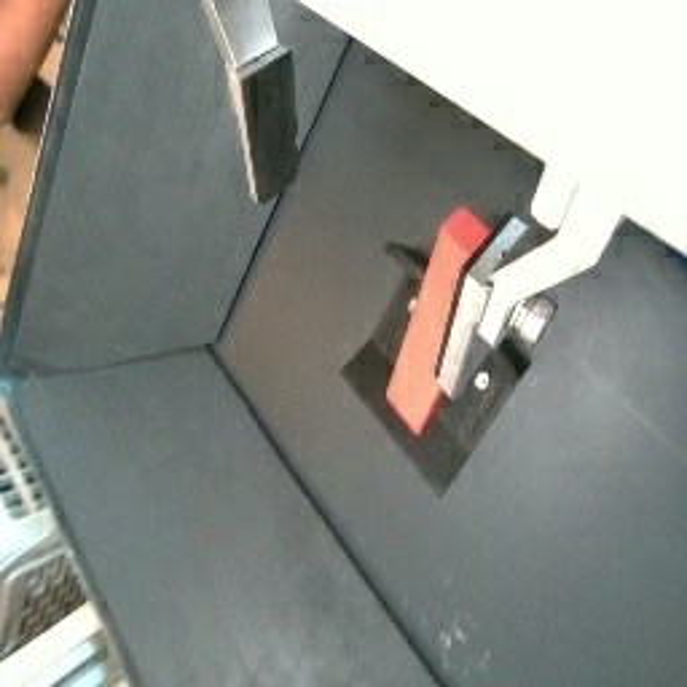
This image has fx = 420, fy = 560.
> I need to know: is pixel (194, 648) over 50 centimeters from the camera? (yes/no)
no
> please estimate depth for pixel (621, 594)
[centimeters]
31.7 centimeters
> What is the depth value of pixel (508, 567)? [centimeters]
35.7 centimeters
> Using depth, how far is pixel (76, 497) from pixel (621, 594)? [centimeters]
51.1 centimeters
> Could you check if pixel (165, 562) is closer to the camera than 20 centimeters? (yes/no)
no
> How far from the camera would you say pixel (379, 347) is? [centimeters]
39.8 centimeters
